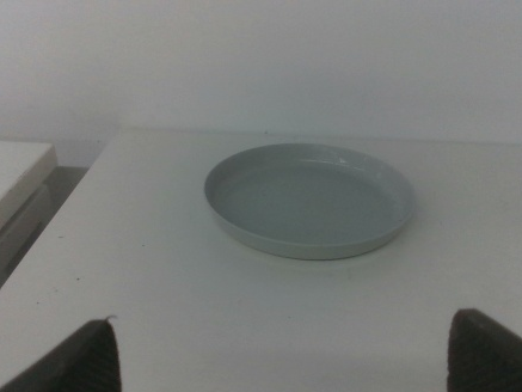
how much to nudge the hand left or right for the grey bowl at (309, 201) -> right 3.6 centimetres
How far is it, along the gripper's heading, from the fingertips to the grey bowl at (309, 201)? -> roughly 35.4 centimetres
